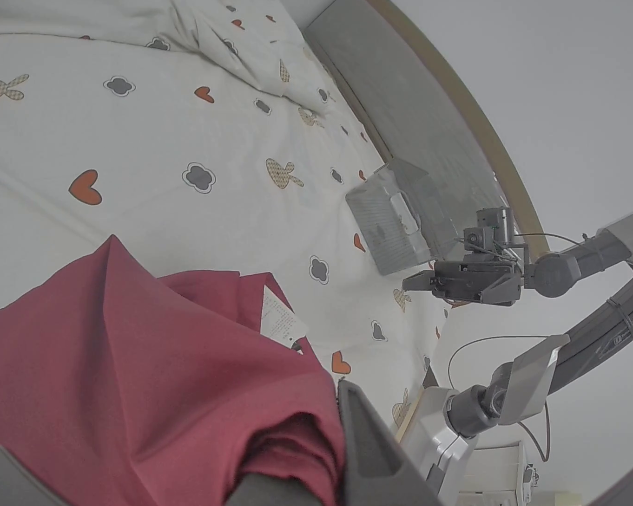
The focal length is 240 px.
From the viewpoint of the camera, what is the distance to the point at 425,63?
738 mm

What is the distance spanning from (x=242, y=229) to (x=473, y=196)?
805 millimetres

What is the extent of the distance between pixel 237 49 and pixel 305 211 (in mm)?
370

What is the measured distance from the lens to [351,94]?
3.055ft

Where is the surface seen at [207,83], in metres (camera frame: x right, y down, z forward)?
(-0.206, -0.316, 0.376)

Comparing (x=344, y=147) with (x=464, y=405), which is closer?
(x=464, y=405)

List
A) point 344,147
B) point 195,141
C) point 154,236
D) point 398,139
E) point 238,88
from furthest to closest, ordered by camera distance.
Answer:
point 398,139 → point 344,147 → point 238,88 → point 195,141 → point 154,236

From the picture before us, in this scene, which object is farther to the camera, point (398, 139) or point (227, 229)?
point (398, 139)

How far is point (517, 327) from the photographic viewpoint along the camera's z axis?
34.75 inches

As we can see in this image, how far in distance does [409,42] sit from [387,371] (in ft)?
3.792

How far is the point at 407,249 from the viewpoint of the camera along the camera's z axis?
1.581ft

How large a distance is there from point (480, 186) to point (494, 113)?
1.151 ft

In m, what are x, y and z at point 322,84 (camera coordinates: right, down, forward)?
(0.012, -0.473, 0.598)

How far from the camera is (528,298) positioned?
84.1 centimetres

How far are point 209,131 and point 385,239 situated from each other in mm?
398

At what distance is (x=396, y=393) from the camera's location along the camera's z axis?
40.9cm

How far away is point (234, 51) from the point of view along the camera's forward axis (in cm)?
39.1

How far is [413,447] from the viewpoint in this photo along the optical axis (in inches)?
12.27

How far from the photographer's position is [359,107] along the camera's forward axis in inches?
36.39

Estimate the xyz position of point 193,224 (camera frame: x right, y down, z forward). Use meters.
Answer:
(-0.147, -0.034, 0.273)

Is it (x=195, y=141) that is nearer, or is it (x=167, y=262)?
(x=167, y=262)

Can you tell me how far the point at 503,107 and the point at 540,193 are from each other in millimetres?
375

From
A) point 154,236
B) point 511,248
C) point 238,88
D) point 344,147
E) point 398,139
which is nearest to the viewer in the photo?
point 154,236
